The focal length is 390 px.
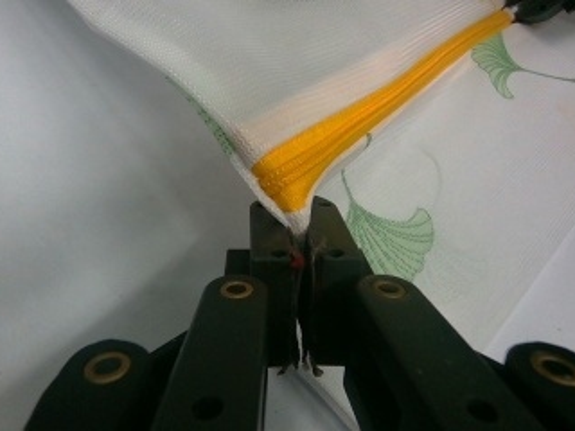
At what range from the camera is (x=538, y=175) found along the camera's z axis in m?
0.194

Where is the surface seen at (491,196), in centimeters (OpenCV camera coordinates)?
(8.9, -0.8, 17.9)

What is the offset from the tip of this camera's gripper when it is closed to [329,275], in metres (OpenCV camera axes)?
(0.009, 0.004, -0.036)

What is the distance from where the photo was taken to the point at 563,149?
0.679 ft

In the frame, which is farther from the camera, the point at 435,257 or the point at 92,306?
the point at 435,257

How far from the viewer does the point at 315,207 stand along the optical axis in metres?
0.104

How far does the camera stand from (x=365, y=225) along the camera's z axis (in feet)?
0.447

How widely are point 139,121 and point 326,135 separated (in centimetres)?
5.9

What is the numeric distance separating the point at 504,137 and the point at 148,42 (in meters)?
0.162

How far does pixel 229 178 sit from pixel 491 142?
131 millimetres

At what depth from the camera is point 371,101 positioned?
0.516ft

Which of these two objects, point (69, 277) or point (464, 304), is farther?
point (464, 304)

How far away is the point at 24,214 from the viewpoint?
0.344 feet

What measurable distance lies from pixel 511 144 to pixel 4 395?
0.216 m

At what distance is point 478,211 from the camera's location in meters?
0.171

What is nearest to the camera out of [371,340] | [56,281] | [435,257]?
[371,340]

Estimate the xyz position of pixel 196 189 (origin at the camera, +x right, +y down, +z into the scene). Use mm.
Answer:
(-27, -8, 115)

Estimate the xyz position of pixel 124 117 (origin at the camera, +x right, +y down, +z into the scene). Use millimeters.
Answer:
(-52, -31, 120)

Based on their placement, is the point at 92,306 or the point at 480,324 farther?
the point at 480,324

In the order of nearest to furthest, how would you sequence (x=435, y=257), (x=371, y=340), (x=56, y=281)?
1. (x=371, y=340)
2. (x=56, y=281)
3. (x=435, y=257)

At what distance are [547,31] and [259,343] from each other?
0.900 feet

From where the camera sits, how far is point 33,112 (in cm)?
11.7

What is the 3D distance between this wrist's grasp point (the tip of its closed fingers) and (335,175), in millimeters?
40

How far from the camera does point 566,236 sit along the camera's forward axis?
184 mm

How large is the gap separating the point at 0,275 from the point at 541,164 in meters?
0.226

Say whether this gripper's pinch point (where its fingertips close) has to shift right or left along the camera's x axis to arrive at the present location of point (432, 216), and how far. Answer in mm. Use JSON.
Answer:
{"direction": "right", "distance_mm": 54}

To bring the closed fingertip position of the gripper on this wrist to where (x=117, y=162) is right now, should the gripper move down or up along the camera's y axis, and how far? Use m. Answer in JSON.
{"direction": "up", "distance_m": 0.025}
